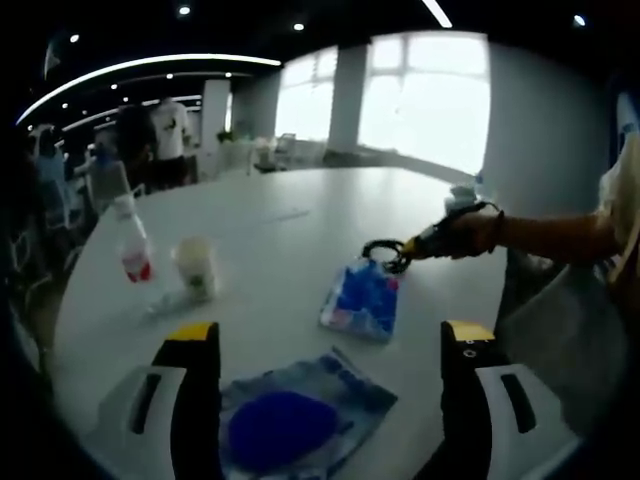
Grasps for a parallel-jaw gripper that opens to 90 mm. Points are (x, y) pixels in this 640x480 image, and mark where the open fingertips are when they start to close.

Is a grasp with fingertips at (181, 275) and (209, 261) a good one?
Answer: No

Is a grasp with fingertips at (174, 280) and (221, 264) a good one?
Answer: Yes

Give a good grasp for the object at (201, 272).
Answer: [[171, 274], [220, 260]]

